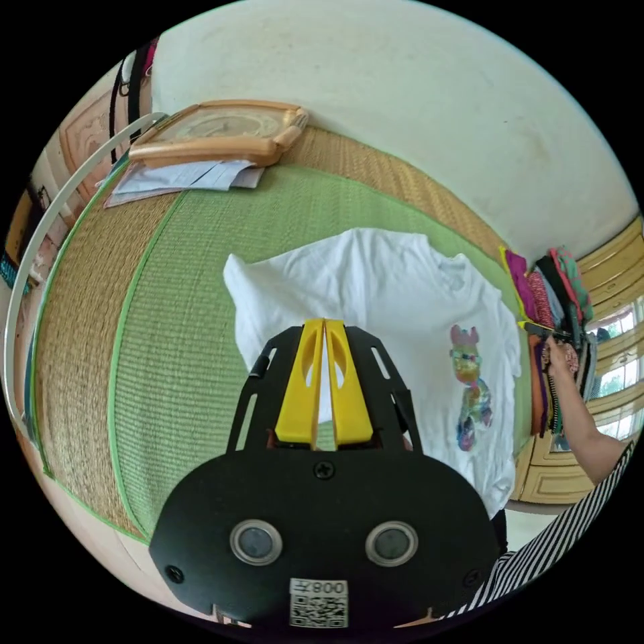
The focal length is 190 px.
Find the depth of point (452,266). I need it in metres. ~0.359 metres
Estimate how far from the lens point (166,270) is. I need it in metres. ~0.184 metres
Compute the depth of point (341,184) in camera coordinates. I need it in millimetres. ~314 millimetres
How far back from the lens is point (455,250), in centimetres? ~38.8 centimetres
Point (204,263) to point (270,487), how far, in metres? ~0.245 metres
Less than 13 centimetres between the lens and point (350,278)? nope
